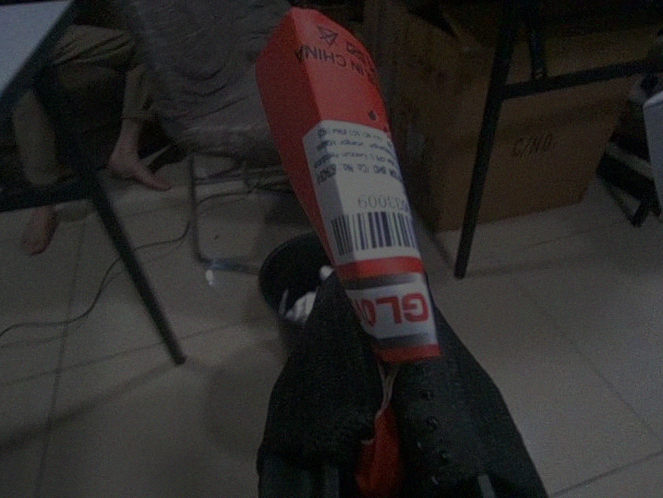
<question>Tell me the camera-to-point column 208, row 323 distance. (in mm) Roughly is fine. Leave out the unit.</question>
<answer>1049</answer>
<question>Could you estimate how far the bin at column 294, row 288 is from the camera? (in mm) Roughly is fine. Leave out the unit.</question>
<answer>922</answer>
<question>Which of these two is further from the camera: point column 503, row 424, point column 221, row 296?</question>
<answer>point column 221, row 296</answer>
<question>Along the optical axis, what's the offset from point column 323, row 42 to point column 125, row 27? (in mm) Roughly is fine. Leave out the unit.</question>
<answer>744</answer>
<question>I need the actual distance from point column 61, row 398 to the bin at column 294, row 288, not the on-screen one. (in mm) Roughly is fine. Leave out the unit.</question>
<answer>542</answer>
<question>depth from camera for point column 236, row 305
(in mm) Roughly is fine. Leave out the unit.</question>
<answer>1085</answer>
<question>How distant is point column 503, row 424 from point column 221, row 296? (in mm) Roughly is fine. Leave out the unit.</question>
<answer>1091</answer>
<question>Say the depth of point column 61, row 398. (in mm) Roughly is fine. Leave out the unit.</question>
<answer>927</answer>
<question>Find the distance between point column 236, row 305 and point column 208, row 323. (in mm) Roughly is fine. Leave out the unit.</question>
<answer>78</answer>
